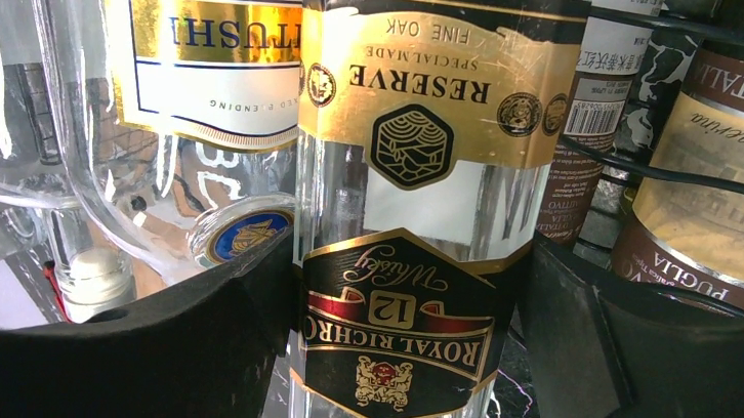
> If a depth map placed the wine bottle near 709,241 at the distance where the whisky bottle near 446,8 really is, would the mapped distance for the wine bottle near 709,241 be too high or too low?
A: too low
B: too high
A: too low
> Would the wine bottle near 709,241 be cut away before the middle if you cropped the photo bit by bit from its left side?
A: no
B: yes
A: no
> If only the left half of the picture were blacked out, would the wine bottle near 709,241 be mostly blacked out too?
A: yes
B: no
B: no
